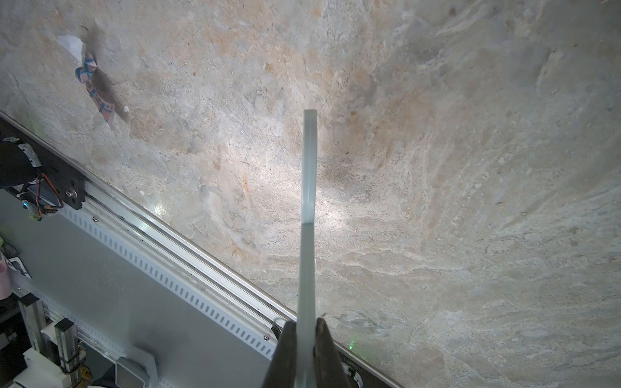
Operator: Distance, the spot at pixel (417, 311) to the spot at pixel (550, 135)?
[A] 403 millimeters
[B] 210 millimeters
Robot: [B] 210 millimeters
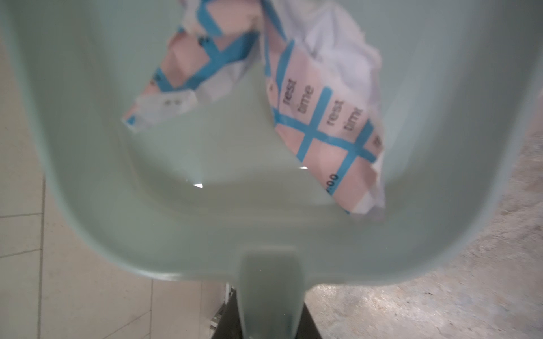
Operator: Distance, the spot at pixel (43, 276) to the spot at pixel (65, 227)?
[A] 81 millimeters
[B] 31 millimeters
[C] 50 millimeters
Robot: [C] 50 millimeters
